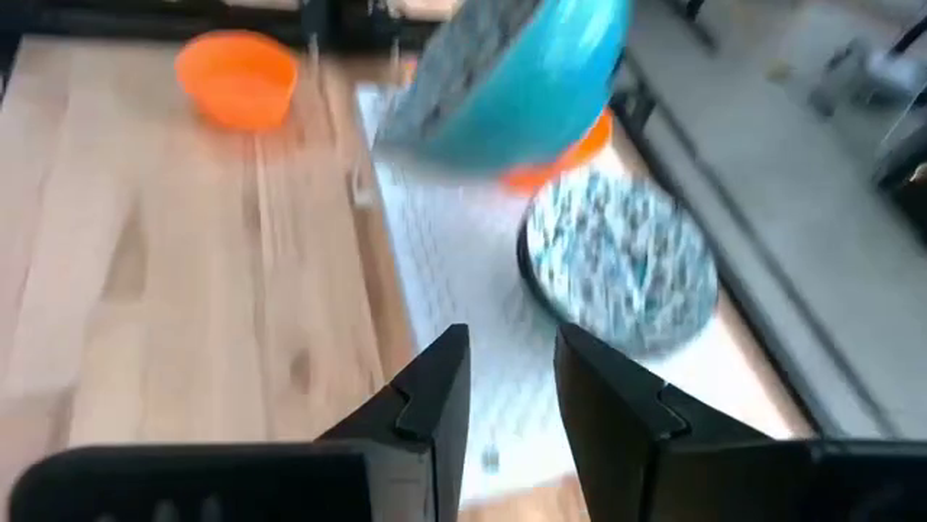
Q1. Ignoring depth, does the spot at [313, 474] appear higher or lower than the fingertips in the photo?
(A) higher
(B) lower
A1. B

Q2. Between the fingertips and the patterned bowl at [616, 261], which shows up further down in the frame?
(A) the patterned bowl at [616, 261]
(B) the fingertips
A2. B

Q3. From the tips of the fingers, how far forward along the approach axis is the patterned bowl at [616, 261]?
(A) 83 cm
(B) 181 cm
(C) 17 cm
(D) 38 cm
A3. C

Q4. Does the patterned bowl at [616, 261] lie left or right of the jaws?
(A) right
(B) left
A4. A

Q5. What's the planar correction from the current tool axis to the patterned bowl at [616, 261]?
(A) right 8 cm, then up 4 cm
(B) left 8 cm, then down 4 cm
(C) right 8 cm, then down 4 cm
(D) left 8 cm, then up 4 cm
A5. C

